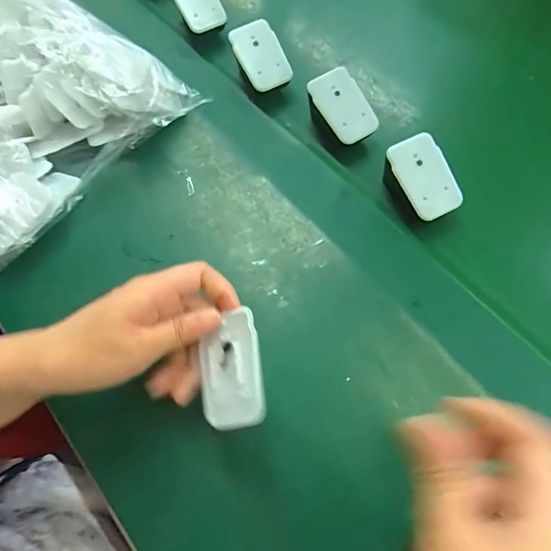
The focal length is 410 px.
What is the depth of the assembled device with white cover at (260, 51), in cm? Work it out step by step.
Endpoints: (245, 24), (275, 88)
True size ≈ 6.9 cm
Size in pixels = √((275 − 245)² + (88 − 24)²) = 71 px
Distance = focal length × true size ÷ size in pixels = 410 × 6.9 ÷ 71 = 39.8 cm
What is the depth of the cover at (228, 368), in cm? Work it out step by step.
Endpoints: (224, 313), (237, 429)
True size ≈ 7.2 cm
Size in pixels = √((237 − 224)² + (429 − 313)²) = 117 px
Distance = focal length × true size ÷ size in pixels = 410 × 7.2 ÷ 117 = 25.2 cm
